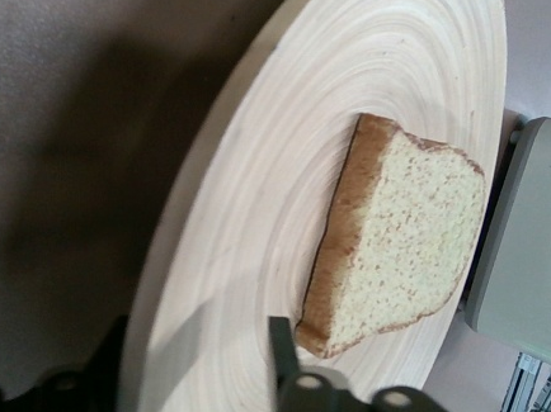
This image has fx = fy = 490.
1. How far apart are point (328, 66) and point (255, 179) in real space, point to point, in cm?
5.2 centimetres.
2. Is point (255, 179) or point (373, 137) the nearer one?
Point (255, 179).
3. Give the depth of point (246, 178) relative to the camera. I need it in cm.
16.0 centimetres.
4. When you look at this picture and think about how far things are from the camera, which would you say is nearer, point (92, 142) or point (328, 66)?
Point (92, 142).
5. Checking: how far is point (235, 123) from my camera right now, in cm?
12.4 centimetres.
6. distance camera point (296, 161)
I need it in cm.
20.0 centimetres.
